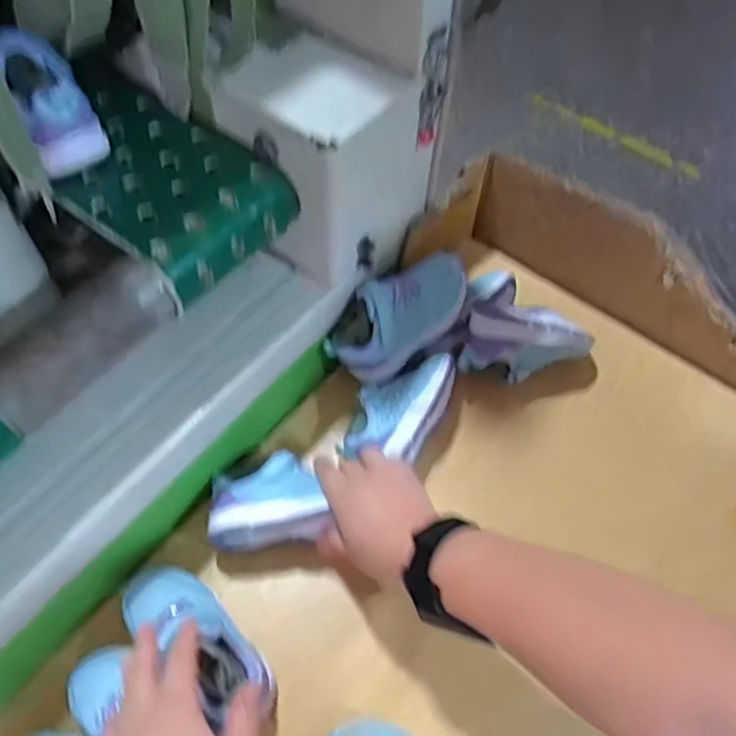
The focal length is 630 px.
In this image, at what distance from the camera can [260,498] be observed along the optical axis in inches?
22.40

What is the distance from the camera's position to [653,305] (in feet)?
2.295

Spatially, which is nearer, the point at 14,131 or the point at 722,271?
the point at 14,131

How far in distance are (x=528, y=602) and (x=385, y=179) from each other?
1.187 feet

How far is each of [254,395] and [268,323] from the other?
0.228 feet

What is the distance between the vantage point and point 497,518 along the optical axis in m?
0.648

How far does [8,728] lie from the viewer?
506mm

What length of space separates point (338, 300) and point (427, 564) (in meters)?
0.272

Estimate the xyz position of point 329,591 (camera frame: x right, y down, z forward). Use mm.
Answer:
(-36, 207, 585)

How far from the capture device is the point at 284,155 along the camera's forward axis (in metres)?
0.503

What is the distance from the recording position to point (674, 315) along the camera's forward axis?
0.695m

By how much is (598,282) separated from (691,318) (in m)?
0.105

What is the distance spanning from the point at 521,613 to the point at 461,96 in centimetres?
216.7

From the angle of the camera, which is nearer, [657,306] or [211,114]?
[211,114]

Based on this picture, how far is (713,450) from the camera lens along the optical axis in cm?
68.8

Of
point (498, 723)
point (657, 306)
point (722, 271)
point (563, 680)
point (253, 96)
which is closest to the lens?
point (563, 680)

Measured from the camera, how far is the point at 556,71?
2.002 metres

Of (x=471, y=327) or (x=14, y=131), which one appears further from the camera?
(x=471, y=327)

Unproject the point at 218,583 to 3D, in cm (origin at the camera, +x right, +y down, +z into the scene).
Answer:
(-13.9, 20.0, 58.5)

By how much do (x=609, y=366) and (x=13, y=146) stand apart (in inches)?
23.91

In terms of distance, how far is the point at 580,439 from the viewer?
2.240 feet

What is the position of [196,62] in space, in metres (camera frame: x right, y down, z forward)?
(-0.134, -0.239, 0.495)

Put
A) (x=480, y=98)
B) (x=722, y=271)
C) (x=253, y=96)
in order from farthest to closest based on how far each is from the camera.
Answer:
(x=480, y=98), (x=722, y=271), (x=253, y=96)
